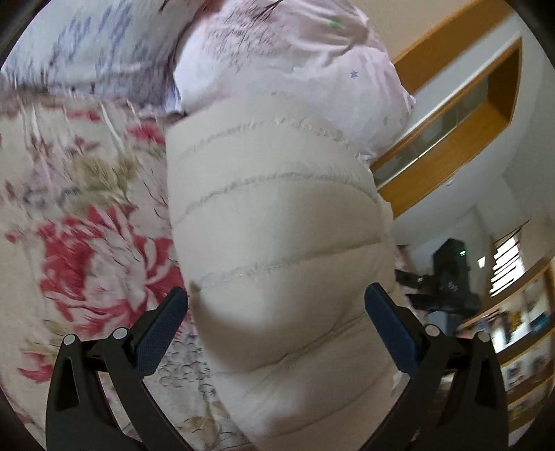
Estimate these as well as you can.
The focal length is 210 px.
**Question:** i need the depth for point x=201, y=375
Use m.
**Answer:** 0.101 m

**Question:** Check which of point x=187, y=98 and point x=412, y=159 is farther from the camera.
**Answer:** point x=412, y=159

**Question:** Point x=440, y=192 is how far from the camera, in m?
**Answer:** 1.394 m

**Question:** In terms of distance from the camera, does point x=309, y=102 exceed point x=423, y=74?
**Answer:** nope

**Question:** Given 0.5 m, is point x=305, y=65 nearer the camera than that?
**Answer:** yep

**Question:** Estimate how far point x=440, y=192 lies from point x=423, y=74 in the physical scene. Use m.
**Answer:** 1.390 m

